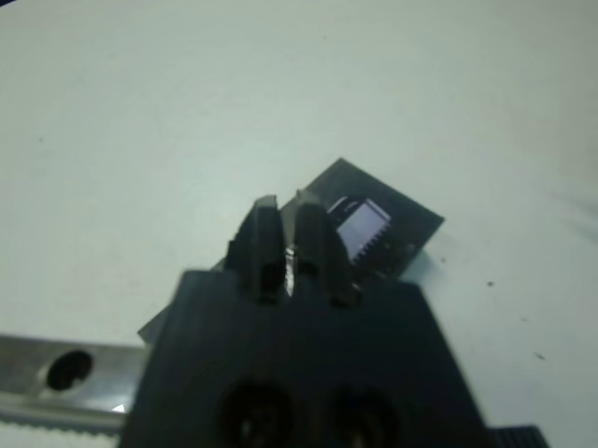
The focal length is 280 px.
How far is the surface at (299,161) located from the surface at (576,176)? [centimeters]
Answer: 14.3 centimeters.
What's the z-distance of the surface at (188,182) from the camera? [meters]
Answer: 0.144 meters.
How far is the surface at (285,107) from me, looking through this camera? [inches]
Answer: 6.7 inches.
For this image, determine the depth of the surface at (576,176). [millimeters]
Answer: 137 millimeters.
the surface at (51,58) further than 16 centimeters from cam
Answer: Yes.
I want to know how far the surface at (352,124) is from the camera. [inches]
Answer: 6.4 inches.
